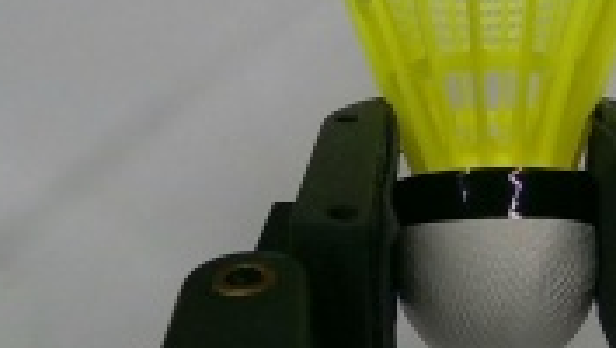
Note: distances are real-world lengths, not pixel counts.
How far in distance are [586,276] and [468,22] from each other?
0.034 metres

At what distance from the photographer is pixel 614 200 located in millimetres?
82

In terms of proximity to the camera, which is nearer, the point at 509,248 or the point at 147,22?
the point at 509,248

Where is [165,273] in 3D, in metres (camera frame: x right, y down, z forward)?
(-0.036, 0.026, 0.205)

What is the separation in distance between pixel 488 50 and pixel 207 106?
15.5cm

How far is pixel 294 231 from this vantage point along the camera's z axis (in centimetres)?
7.6

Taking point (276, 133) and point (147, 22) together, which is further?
point (147, 22)

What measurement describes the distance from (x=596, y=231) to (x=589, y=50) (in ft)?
0.073

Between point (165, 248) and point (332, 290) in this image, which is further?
point (165, 248)

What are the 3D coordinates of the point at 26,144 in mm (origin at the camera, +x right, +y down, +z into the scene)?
(-79, -9, 232)

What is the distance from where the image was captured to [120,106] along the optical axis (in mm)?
233

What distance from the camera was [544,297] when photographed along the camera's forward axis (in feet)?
0.278

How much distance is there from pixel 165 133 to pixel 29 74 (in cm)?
5.0

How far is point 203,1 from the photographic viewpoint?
0.247 m

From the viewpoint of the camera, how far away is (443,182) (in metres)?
0.084

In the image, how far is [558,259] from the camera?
0.277 feet

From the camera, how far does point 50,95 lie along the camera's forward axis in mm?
239

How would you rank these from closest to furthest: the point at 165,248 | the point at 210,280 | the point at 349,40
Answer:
1. the point at 210,280
2. the point at 165,248
3. the point at 349,40

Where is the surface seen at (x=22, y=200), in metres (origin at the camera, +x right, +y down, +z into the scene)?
(-0.076, 0.007, 0.223)

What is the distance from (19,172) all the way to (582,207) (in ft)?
0.593

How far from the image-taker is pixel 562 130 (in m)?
0.084

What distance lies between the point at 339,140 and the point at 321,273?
0.021 m

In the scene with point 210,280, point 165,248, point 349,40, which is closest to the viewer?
point 210,280
